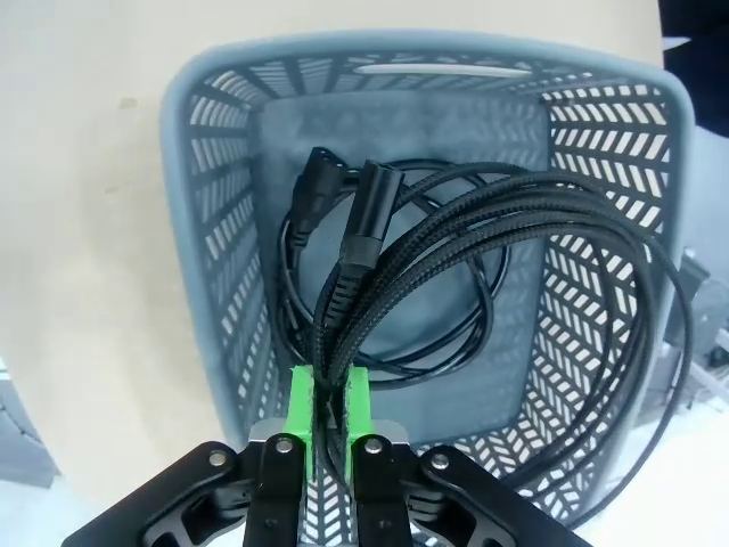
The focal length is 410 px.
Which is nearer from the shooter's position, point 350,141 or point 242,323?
point 242,323

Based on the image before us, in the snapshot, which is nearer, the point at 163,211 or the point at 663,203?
the point at 663,203

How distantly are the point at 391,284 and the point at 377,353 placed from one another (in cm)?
17.7

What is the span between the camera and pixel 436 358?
308 millimetres

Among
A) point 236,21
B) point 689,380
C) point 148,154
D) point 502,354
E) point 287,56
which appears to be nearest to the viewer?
point 287,56

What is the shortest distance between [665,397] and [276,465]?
2.277m

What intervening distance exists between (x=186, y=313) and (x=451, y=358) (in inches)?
7.57

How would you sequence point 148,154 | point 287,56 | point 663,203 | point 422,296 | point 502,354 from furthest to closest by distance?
point 502,354 > point 422,296 > point 148,154 > point 663,203 > point 287,56

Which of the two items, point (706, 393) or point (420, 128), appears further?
point (706, 393)

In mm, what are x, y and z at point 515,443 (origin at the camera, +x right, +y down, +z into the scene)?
(133, 141, 329)

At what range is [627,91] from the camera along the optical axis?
0.164m

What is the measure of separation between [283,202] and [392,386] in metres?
0.149

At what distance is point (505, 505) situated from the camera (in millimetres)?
79

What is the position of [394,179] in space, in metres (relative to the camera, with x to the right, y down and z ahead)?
(0.009, -0.030, 0.117)

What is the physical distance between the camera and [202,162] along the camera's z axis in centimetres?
14.3

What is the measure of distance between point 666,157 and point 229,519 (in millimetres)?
231

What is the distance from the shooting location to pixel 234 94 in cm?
16.4

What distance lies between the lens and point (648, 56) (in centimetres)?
24.0

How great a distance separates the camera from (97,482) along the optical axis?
0.327 m

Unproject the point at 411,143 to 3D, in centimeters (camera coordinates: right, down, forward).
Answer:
(3.0, -8.8, 24.8)

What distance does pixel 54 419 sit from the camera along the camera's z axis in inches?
11.60

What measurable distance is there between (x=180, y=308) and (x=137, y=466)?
0.184 meters

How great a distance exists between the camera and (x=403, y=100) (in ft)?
0.776
